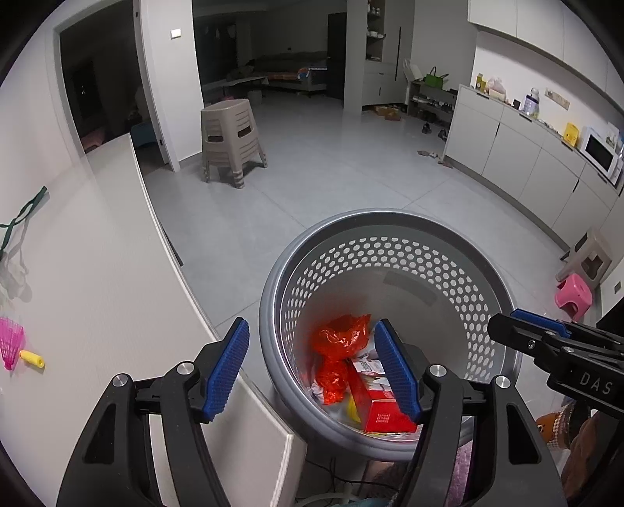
From this vantage point, how far off is the surface at (235, 385)? [metres]

0.13

distance the surface at (491, 180) and the surface at (178, 95)
[metres]

2.81

depth of the surface at (491, 180)
[metres]

1.62

Find the distance between the surface at (235, 385) and the surface at (361, 207). [metres]

1.40

From the camera's point of view, is the surface at (287, 128) more than 1 m away?

Yes.

From where this photo was taken, how far away is the surface at (361, 207)? [metres]

1.43

